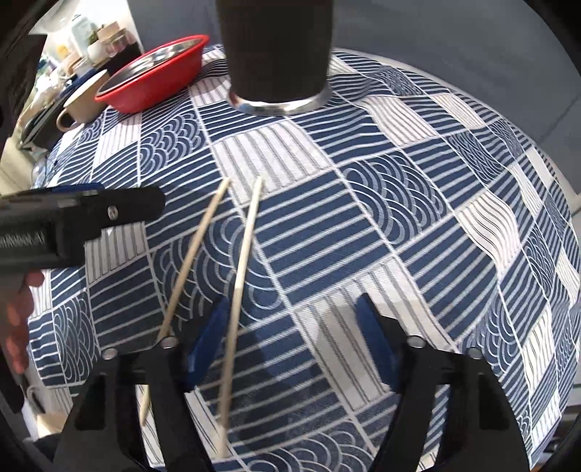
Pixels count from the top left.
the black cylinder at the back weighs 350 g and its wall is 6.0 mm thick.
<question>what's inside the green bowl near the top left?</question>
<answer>the bowl is red, not green</answer>
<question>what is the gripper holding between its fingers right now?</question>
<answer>nothing, it looks empty</answer>
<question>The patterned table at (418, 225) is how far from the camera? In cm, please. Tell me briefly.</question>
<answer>Approximately 14.1 cm.</answer>
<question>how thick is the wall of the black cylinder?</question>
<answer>the wall of the black cylinder is 6.0 mm thick.</answer>
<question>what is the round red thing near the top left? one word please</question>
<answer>bowl</answer>
